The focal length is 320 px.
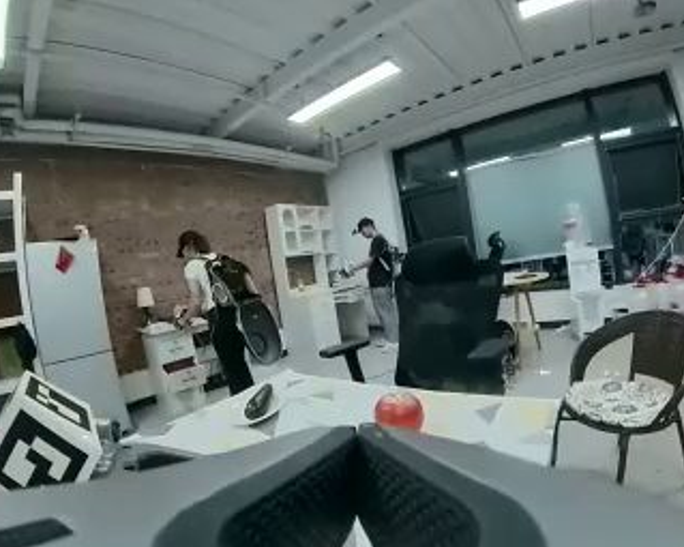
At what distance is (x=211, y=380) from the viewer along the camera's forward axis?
305.3 centimetres

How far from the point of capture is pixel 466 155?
3.92m

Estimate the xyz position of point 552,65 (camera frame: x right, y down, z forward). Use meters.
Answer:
(2.259, -2.263, 2.753)

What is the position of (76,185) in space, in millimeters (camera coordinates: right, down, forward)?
(-2493, -810, 2516)

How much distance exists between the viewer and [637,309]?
2.37 metres

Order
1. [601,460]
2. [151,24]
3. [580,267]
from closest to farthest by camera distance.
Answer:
[601,460]
[151,24]
[580,267]

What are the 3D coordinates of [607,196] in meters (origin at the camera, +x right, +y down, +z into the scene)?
(2.923, -0.850, 2.893)

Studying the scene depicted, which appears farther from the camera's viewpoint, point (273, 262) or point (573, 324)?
point (273, 262)

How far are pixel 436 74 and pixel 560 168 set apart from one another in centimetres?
179.1

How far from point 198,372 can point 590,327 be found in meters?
3.65

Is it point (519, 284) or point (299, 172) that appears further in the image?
point (299, 172)

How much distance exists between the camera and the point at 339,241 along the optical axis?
487.4cm

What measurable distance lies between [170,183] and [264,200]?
1.22m

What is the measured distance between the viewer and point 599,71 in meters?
2.51

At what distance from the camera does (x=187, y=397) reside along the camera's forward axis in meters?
2.60

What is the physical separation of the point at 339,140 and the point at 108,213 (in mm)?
3244

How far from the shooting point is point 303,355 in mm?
3831

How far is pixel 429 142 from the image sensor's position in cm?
422.3

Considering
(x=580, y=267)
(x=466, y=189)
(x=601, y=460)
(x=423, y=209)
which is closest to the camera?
(x=601, y=460)

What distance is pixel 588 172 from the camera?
3006mm

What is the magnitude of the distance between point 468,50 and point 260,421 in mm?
3489

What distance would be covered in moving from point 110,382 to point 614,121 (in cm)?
548.1

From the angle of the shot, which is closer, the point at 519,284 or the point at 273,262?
the point at 519,284
